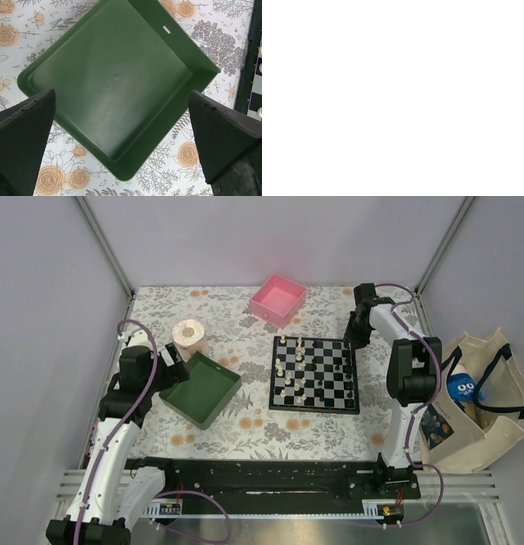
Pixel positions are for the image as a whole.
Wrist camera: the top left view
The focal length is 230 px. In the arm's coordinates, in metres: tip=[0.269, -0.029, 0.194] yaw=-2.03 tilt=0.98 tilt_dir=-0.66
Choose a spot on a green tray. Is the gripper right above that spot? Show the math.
Green tray: at (128, 45)
Where the gripper would land: (84, 88)
Gap right in the picture: about 0.065 m
Gap up in the picture: about 0.065 m
Picture right, in the arm's axes = (cos(yaw), sin(yaw)) = (cos(-2.03), sin(-2.03)) = (-0.443, -0.896)
Picture up, in the arm's axes = (-sin(yaw), cos(yaw)) = (0.896, -0.443)
Move = gap right * picture right + gap up * picture up = 0.065 * (-0.443, -0.896) + 0.065 * (0.896, -0.443) = (0.029, -0.087) m
Target = tip + move = (0.269, -0.029) + (0.029, -0.087) = (0.298, -0.116) m
Length of the move = sqrt(0.029^2 + (-0.087)^2) = 0.092 m
Lined up (within 0.02 m)? 0.092 >= 0.02, so no
